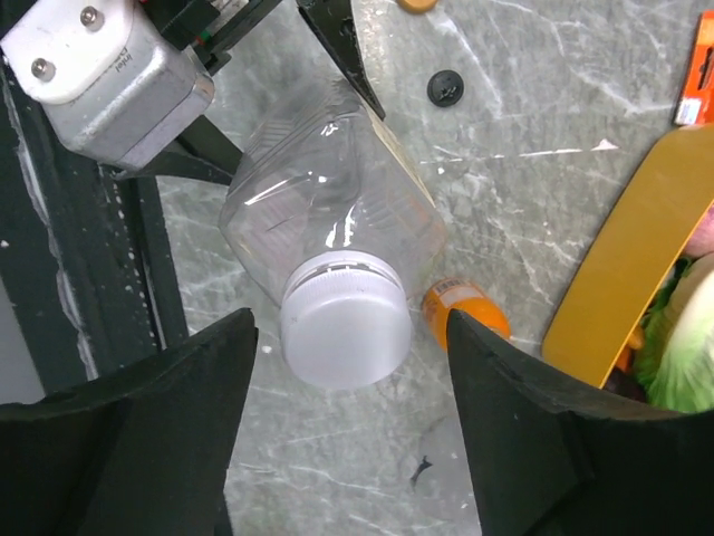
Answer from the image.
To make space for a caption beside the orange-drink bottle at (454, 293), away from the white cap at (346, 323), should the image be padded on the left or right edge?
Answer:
right
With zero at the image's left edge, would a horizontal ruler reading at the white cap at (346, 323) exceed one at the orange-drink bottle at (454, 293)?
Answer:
no
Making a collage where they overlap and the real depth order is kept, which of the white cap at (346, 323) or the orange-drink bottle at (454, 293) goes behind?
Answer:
the orange-drink bottle
